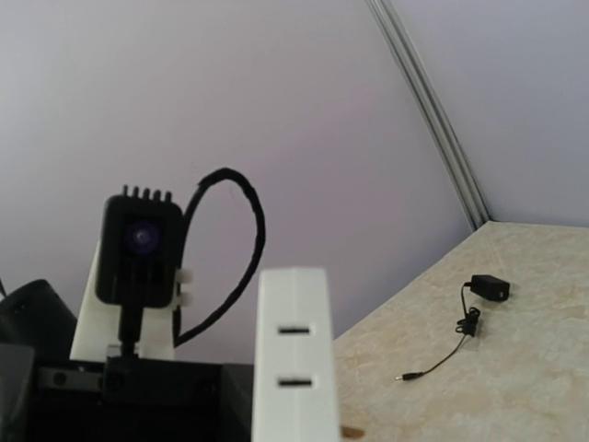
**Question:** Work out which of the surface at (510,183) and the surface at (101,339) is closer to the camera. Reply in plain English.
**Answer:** Out of the surface at (510,183) and the surface at (101,339), closest to the camera is the surface at (101,339).

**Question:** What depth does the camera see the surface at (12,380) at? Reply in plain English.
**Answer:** Seen from the camera, the surface at (12,380) lies at a depth of 13.0 cm.

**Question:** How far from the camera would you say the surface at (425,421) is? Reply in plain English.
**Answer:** The camera is separated from the surface at (425,421) by 50.0 cm.

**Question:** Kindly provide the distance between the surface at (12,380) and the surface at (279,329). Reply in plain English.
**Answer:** Straight-line distance, the surface at (12,380) to the surface at (279,329): 9.4 cm.

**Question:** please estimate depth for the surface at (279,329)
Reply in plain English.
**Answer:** In camera coordinates, the surface at (279,329) has a depth of 10.1 cm.

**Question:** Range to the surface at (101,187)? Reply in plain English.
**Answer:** From the viewpoint of this photo, the surface at (101,187) is 68.2 cm away.

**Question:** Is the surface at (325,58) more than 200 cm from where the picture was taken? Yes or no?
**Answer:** no

